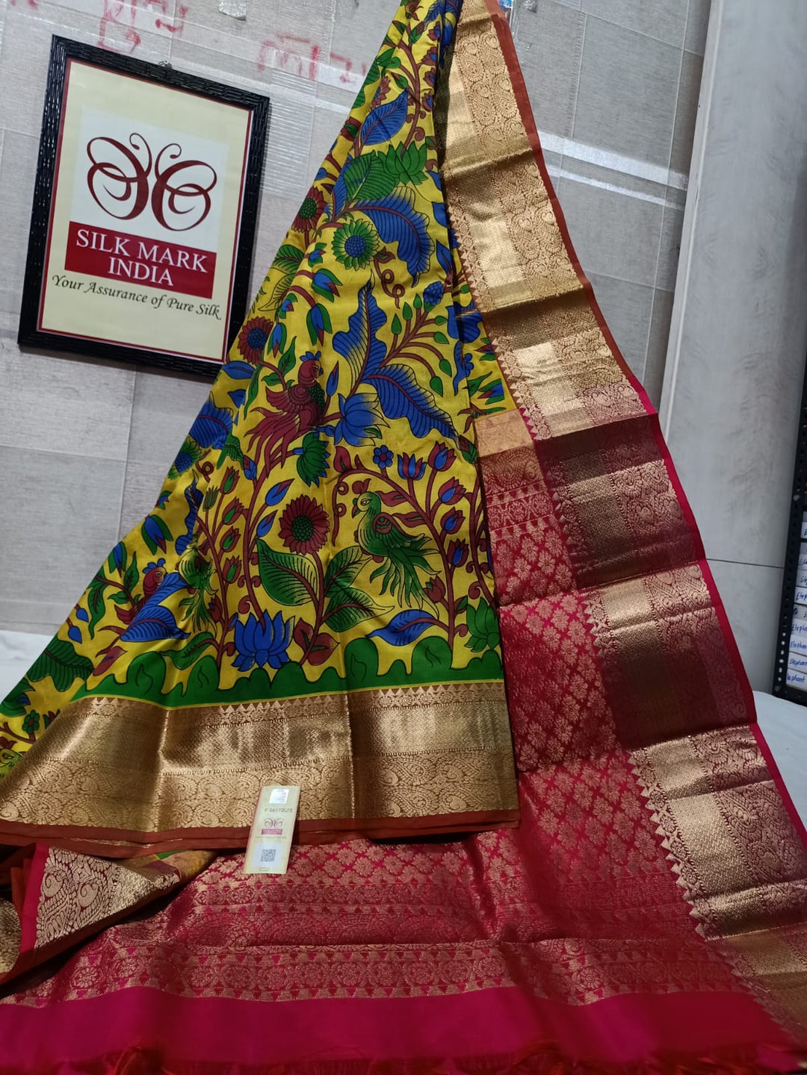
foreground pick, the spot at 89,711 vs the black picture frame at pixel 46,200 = spot at 89,711
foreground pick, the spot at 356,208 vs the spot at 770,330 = spot at 356,208
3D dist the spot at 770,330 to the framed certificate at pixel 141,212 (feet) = 3
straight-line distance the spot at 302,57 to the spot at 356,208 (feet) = 2
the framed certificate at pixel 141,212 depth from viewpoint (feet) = 5
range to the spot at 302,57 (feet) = 5
